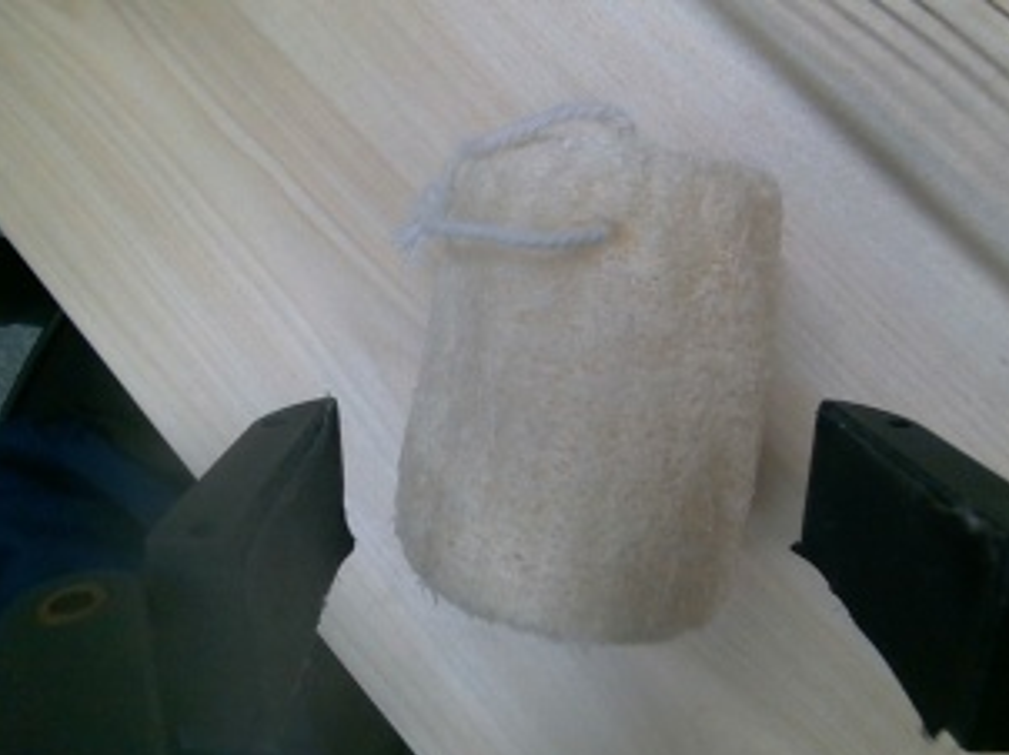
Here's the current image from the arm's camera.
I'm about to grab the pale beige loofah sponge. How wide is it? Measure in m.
0.058 meters.

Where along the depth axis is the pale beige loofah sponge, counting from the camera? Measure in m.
0.111 meters.

